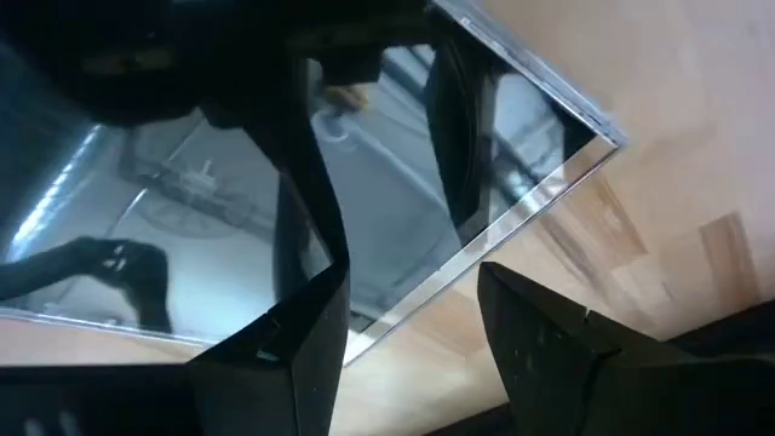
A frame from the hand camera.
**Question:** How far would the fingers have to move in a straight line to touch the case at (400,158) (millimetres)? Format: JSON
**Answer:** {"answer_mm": 35}

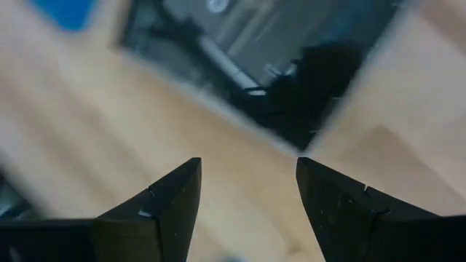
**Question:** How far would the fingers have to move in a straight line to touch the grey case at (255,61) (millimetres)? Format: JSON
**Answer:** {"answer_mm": 69}

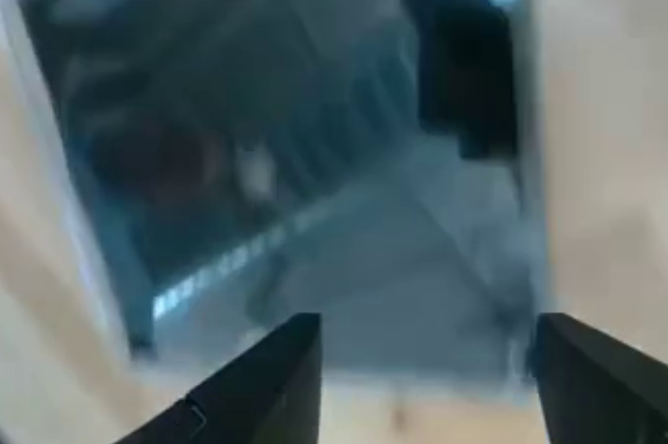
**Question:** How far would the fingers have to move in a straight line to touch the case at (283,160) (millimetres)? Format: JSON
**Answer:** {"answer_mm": 95}

